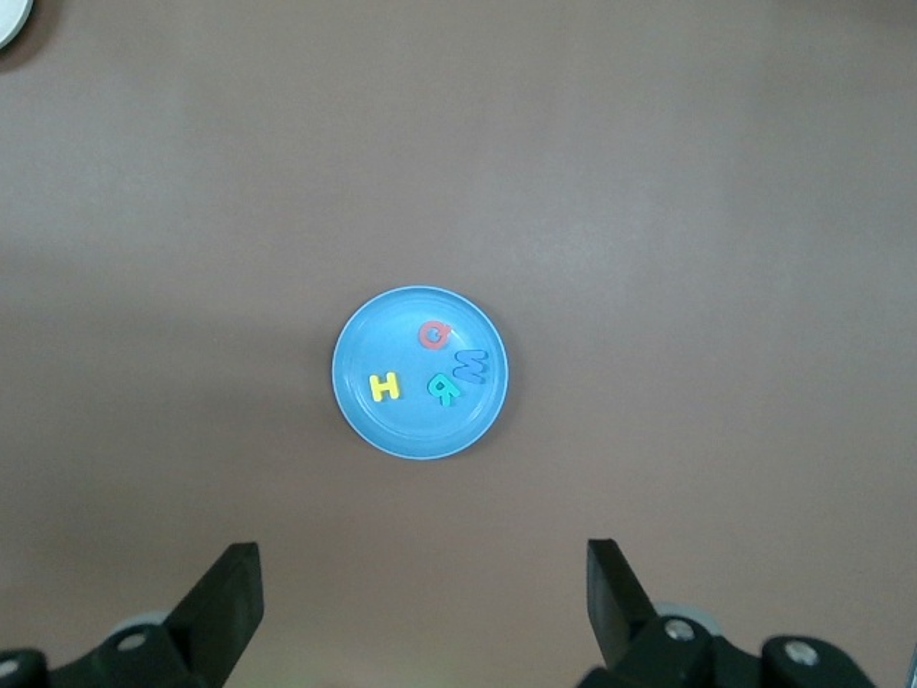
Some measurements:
Quick one: depth of the blue plate, in centimeters? Number only.

64.1

width check, the blue plate vs 30 cm: is it wider

No.

